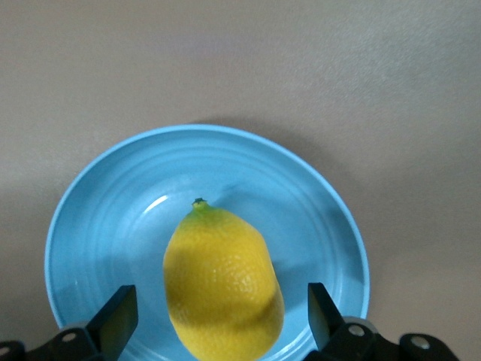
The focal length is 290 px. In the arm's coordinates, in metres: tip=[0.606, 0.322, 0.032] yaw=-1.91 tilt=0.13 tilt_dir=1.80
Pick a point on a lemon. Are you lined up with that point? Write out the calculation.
Lemon: at (222, 281)
Where the gripper would land: (223, 287)
Error right in the picture ≈ 0.004 m
Error up in the picture ≈ 0.021 m
Picture right, in the arm's axes = (cos(yaw), sin(yaw)) = (cos(-1.91), sin(-1.91)) = (-0.333, -0.943)
Picture up, in the arm's axes = (-sin(yaw), cos(yaw)) = (0.943, -0.333)
Move = error right * picture right + error up * picture up = 0.004 * (-0.333, -0.943) + 0.021 * (0.943, -0.333) = (0.018, -0.011) m
Goal = tip + move = (0.606, 0.322) + (0.018, -0.011) = (0.624, 0.311) m
Distance to move = sqrt(0.018^2 + (-0.011)^2) = 0.021 m
Lined up (within 0.02 m)? 0.021 >= 0.02, so no
